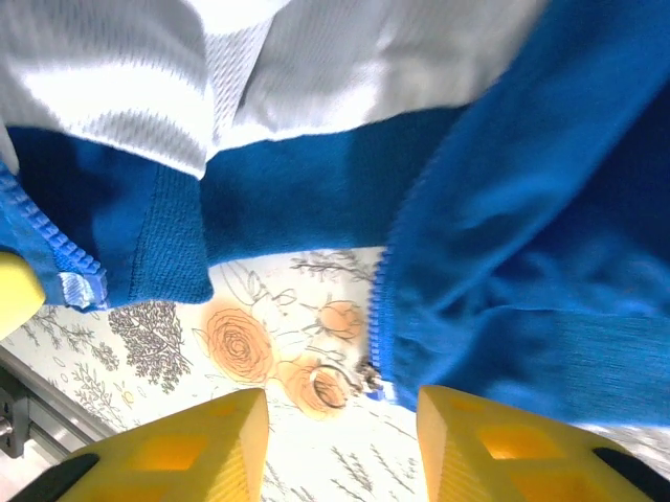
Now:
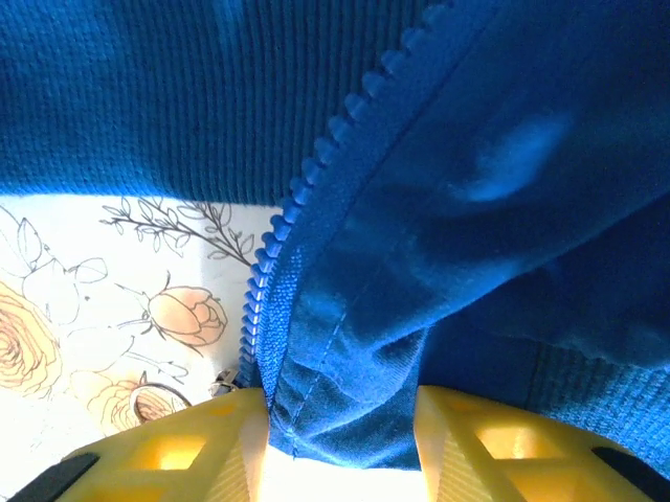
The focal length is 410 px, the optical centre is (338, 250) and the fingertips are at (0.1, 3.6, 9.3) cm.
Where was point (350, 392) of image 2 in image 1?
[435, 348]
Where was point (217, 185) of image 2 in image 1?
[352, 238]
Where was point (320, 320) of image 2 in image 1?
[408, 303]
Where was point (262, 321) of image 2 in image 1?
[380, 315]
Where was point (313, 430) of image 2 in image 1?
[418, 384]
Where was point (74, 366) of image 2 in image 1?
[279, 359]
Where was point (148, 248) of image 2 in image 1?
[317, 280]
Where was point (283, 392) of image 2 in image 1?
[396, 362]
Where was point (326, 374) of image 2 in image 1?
[418, 341]
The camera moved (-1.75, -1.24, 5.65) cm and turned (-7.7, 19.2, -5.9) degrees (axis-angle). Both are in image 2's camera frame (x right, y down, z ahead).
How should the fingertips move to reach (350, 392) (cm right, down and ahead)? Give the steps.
Match in image 1: (435, 348)
Lens distortion: small
With the camera's turn undone = (435, 348) rotated by (7.7, -19.2, 5.9) degrees = (288, 292)
Disparity in y = 292 - 392 = -100 px
Pixels from centre = 292 - 250 = 42 px
Depth = (focal length · move down - pixels from centre · move ahead) / disparity = (410 · (-1.24) - 42 · 5.65) / (-100) = (-508.4 - 237.3) / (-100) = -745.7 / (-100) = 7.5 cm
Right of the camera = (x - centre x) · depth / focal length = (350 - 338) · 7.5 / 410 = 0.2 cm
Down from the camera = (y - centre y) · depth / focal length = (392 - 250) · 7.5 / 410 = 2.6 cm
From the fingertips = (right, down, depth) - fingertips = (0.2, 2.6, 7.5) - (0.1, 3.6, 9.3) = (0.1, -1.0, -1.8) cm
Between the fingers? maybe
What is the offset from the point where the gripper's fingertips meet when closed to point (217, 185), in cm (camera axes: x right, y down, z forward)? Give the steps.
Match in image 1: (352, 238)
Lens distortion: small
With the camera's turn undone = (352, 238) rotated by (7.7, -19.2, 5.9) degrees = (214, 174)
Disparity in y = 174 - 185 = -11 px
Pixels from centre = 174 - 250 = -76 px
Depth = (focal length · move down - pixels from centre · move ahead) / disparity = (410 · (-1.24) - (-76) · 5.65) / (-11) = (-508.4 - (-429.4)) / (-11) = -79 / (-11) = 7.2 cm
Right of the camera = (x - centre x) · depth / focal length = (217 - 338) · 7.2 / 410 = -2.1 cm
Down from the camera = (y - centre y) · depth / focal length = (185 - 250) · 7.2 / 410 = -1.1 cm
From the fingertips = (right, down, depth) - fingertips = (-2.1, -1.1, 7.2) - (0.1, 3.6, 9.3) = (-2.2, -4.7, -2.1) cm
Between the fingers? no
